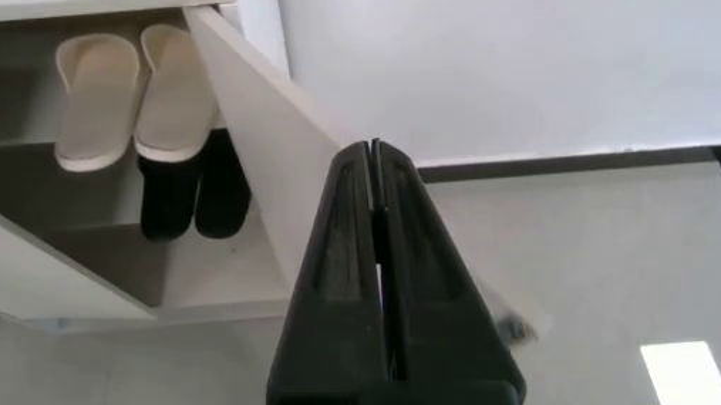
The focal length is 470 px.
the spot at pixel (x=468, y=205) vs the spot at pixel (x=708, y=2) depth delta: 14.7 in
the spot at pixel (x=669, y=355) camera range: 38.3 in
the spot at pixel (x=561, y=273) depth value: 41.0 in
